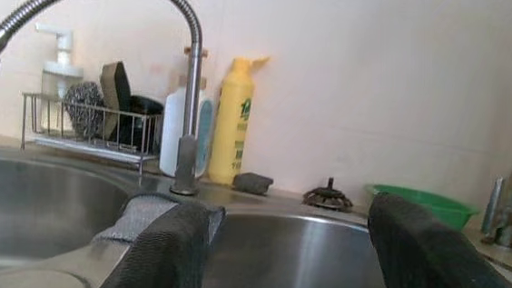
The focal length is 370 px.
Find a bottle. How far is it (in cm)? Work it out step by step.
Position in the image: (59, 73)
Edges: (58, 27), (64, 132)
Size in pixels = sqrt((64 - 58)**2 + (132 - 27)**2) = 105 px
Actual size ~ 15.8 cm
Depth = focal length * actual size / size in pixels = 370 * 15.8 / 105 = 55.7 cm
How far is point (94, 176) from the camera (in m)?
0.513
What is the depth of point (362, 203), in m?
0.580
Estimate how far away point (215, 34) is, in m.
0.565
